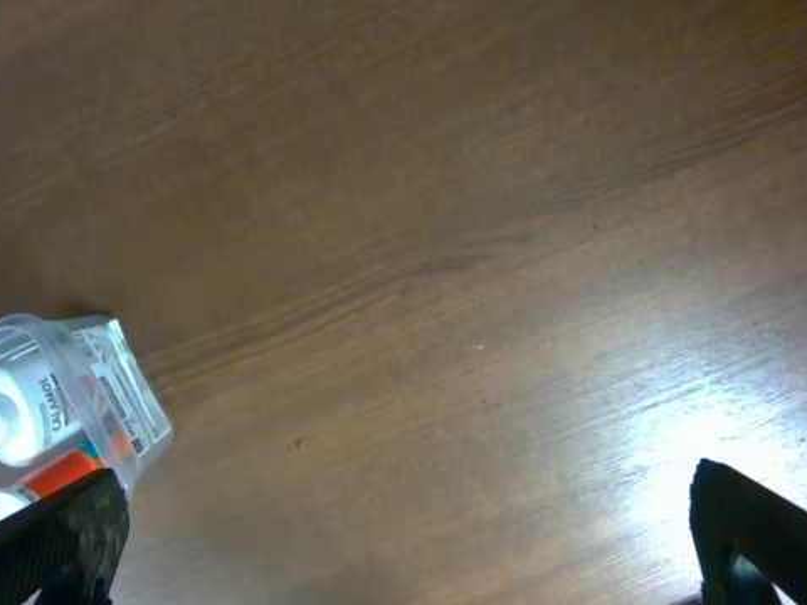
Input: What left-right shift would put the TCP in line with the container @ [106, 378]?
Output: Left: 18.4 cm
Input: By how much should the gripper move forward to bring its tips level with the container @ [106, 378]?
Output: 22.8 cm
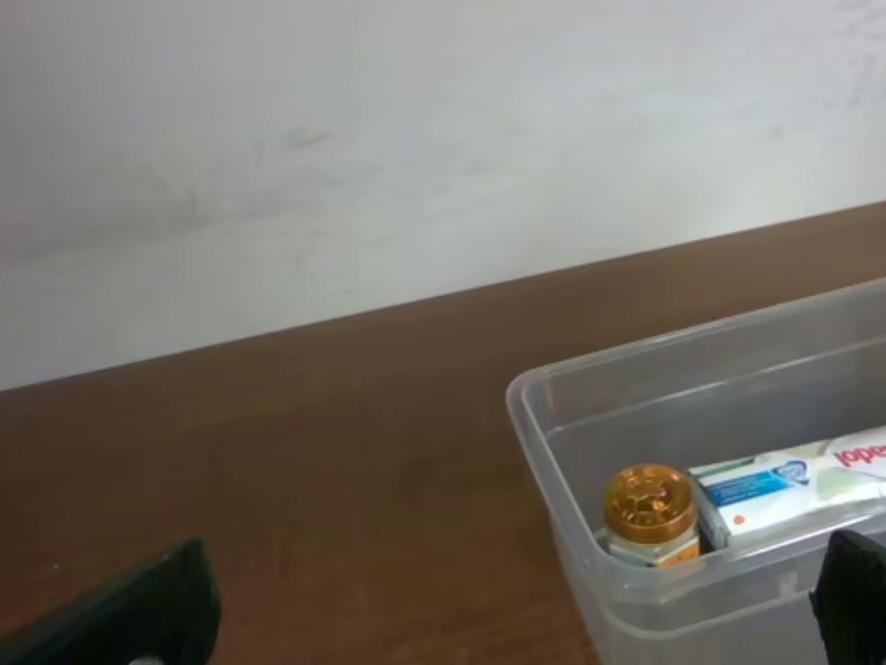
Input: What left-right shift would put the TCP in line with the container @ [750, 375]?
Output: Right: 11.5 cm
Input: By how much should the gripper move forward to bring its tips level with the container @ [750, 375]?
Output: 20.8 cm
